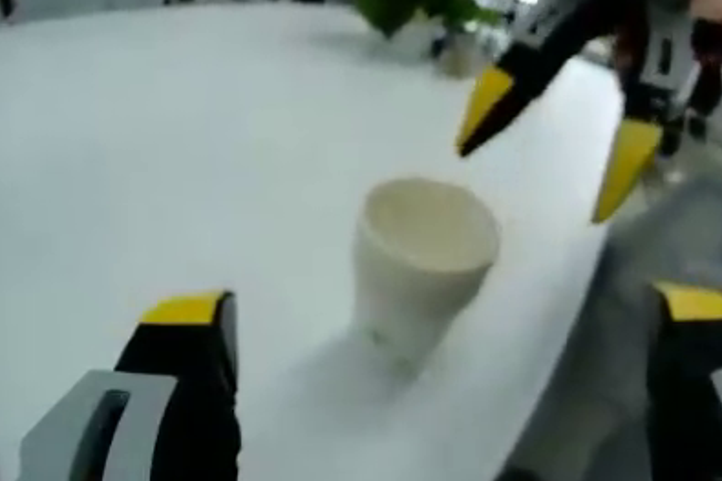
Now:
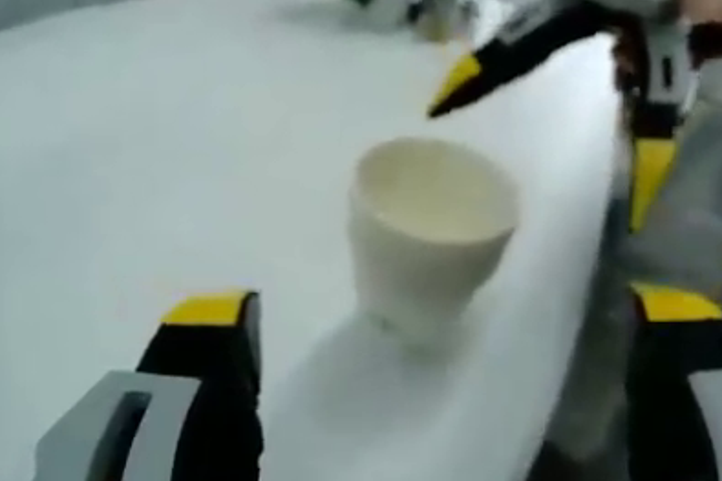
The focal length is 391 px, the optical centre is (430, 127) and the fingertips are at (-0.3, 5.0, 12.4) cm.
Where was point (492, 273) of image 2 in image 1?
[474, 299]
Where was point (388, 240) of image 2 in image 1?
[384, 263]
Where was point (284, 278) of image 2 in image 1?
[286, 290]
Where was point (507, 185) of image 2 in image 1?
[494, 223]
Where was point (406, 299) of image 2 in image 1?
[397, 316]
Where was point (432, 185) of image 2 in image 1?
[427, 218]
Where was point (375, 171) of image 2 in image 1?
[380, 202]
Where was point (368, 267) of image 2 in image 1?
[366, 286]
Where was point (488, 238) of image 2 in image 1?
[470, 268]
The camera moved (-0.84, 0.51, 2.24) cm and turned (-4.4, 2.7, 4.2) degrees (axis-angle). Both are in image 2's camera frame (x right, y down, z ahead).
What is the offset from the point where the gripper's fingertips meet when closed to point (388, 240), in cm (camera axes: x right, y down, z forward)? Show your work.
Same point in image 1: (384, 263)
Lens distortion: too large to triangulate
Depth by eye ~ 14.3 cm
Right of the camera ~ -1.6 cm
Down from the camera ~ 4.3 cm
Offset = (right, down, depth) - fingertips = (-1.6, 4.3, 14.3) - (-0.3, 5.0, 12.4) = (-1.3, -0.7, 1.9) cm
Between the fingers? no
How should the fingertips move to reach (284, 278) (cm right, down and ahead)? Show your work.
Same point in image 1: (286, 290)
Lens distortion: too large to triangulate
Depth by eye ~ 22.5 cm
Right of the camera ~ -9.4 cm
Down from the camera ~ 9.7 cm
Offset = (right, down, depth) - fingertips = (-9.4, 9.7, 22.5) - (-0.3, 5.0, 12.4) = (-9.1, 4.7, 10.1) cm
Between the fingers? no
